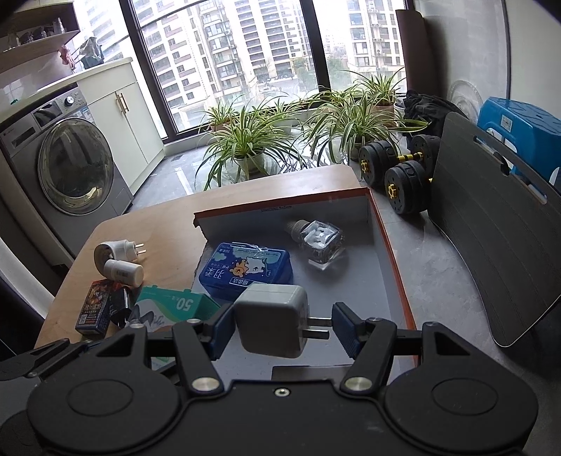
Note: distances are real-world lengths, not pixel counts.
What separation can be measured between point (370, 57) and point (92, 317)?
1921mm

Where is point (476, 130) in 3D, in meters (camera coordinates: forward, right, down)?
(0.471, 0.485, -0.290)

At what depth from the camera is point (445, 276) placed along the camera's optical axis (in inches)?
25.07

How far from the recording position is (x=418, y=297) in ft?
2.050

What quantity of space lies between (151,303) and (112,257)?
0.747ft

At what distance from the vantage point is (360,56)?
53.02 inches

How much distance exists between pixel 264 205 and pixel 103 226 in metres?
0.426

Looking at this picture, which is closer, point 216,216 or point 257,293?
point 257,293

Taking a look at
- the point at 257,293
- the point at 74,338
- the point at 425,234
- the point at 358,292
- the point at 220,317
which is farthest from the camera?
the point at 425,234

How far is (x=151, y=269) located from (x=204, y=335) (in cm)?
29.4

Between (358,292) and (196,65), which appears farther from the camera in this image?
(196,65)

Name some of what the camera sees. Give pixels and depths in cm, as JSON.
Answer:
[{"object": "open box", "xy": [393, 266], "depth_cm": 21.0}]

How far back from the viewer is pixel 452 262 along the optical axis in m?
0.657

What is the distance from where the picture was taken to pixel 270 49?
1373 millimetres

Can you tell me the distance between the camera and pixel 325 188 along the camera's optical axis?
39.1 cm

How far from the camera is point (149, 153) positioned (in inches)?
62.95

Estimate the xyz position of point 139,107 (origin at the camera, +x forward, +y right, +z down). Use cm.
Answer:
(144.9, -100.5, -97.2)

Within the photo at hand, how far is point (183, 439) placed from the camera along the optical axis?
38mm
